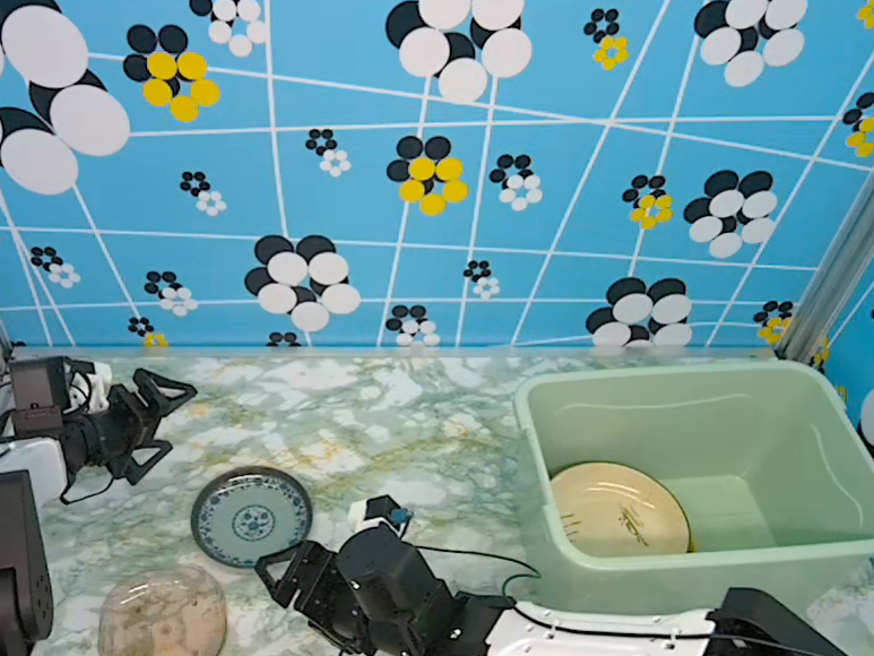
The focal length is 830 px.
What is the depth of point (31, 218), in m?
1.093
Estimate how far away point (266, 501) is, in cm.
105.7
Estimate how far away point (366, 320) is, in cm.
123.8
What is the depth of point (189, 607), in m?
0.971
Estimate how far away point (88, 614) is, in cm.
96.3
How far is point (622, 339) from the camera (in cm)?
125.7
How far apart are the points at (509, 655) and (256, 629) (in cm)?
40.7
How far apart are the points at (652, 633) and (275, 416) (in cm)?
69.9
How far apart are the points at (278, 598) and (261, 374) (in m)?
0.501
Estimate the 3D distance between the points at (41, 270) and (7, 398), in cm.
19.3
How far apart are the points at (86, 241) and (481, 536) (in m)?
0.650
